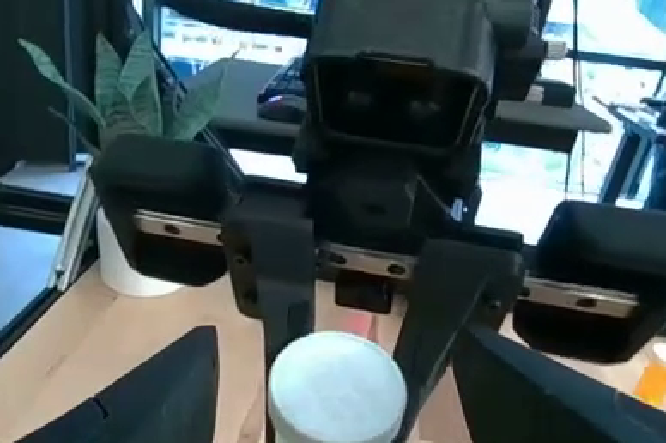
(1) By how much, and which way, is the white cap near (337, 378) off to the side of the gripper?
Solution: left 0.2 centimetres
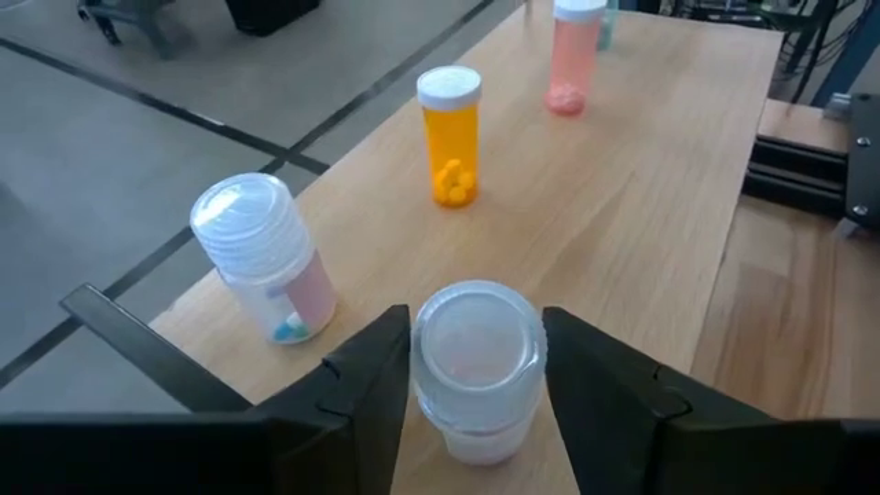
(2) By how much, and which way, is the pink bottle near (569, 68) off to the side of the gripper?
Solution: right 6.0 centimetres
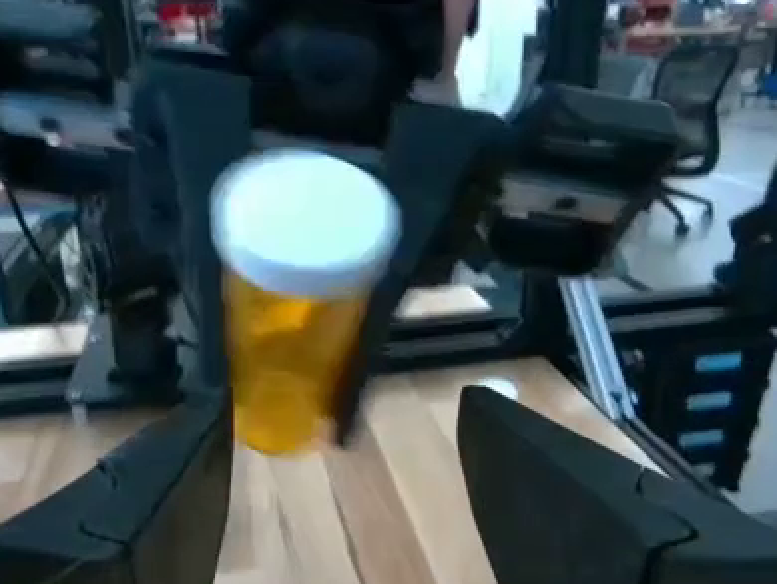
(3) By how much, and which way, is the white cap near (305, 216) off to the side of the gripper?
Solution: left 0.9 centimetres
